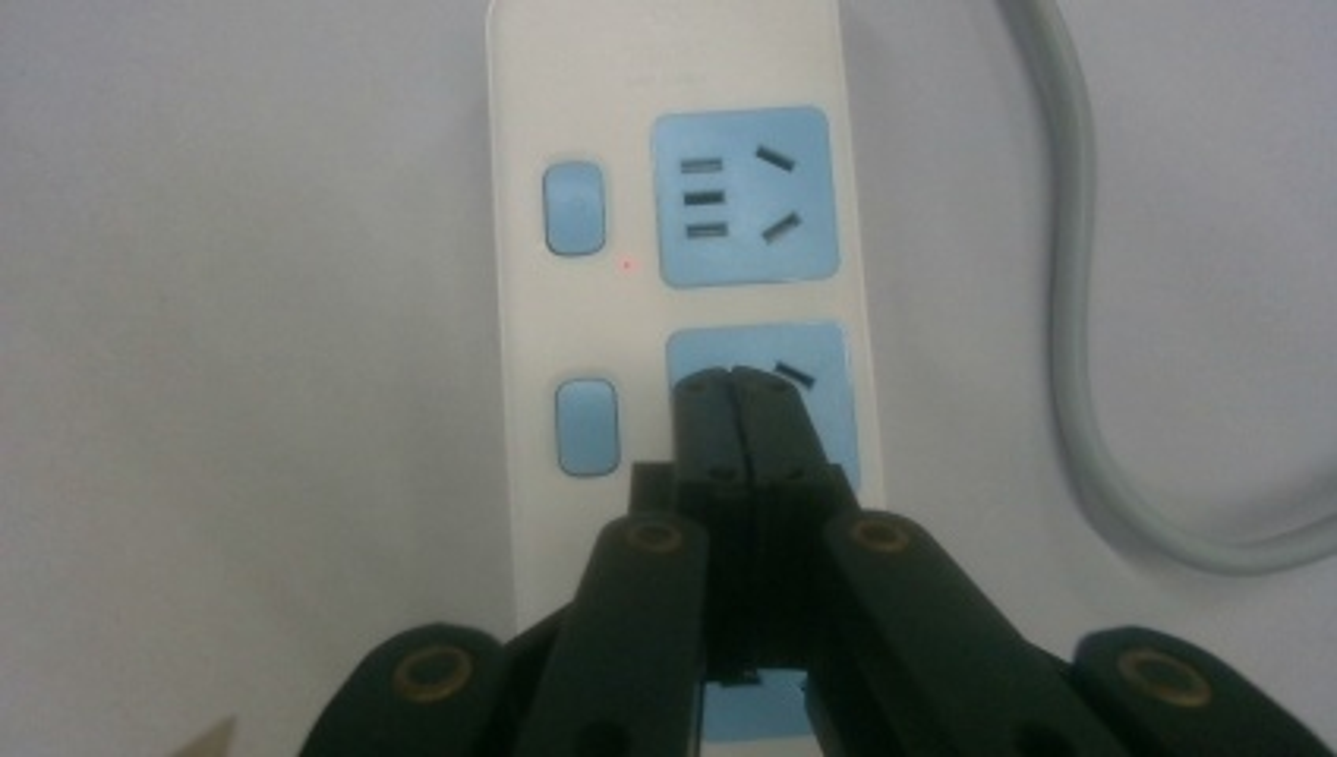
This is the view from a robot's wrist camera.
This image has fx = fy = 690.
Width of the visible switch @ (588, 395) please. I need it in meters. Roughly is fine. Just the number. 0.01
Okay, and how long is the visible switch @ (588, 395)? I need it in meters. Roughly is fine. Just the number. 0.02
